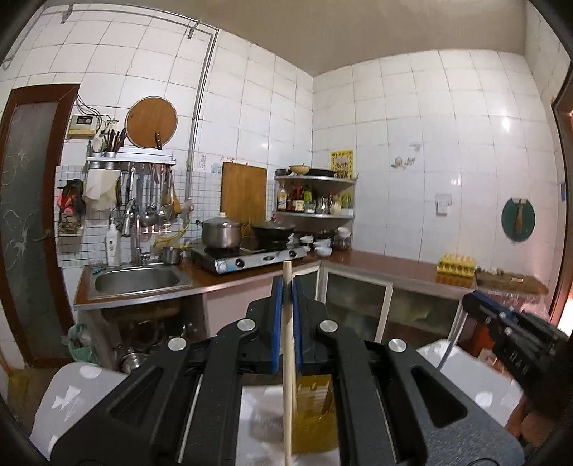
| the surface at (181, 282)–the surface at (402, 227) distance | 1.66 metres |
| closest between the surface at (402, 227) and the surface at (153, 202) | The surface at (153, 202) |
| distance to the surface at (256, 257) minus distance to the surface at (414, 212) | -0.36 metres |
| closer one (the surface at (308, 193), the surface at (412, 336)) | The surface at (412, 336) |
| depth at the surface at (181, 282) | 0.94 metres |
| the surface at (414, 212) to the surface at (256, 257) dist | 1.31 metres |
